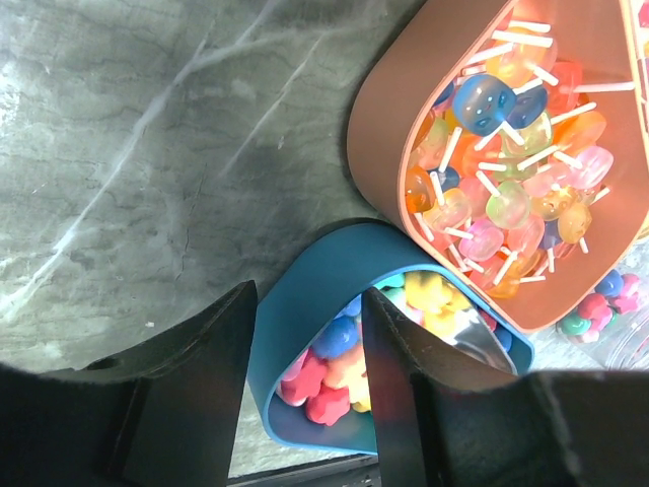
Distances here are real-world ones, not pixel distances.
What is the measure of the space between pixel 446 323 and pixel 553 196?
84 mm

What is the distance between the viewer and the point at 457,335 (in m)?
0.21

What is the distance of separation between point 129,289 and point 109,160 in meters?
0.05

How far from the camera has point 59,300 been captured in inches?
5.45

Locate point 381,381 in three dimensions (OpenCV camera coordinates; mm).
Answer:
(15, 35, 101)

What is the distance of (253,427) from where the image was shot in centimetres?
22.8

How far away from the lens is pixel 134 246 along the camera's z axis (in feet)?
0.46

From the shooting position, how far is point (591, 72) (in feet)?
0.52

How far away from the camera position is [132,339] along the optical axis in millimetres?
160

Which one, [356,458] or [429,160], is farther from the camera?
[356,458]

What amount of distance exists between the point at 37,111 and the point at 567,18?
0.18 m

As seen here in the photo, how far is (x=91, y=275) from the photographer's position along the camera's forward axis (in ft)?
0.46

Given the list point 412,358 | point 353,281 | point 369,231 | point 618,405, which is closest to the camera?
point 618,405

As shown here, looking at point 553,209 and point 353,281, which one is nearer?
point 353,281

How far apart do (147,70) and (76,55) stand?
0.70 inches

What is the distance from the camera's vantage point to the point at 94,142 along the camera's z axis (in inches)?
4.66

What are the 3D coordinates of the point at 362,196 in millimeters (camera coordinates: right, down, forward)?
(16, -20, 164)
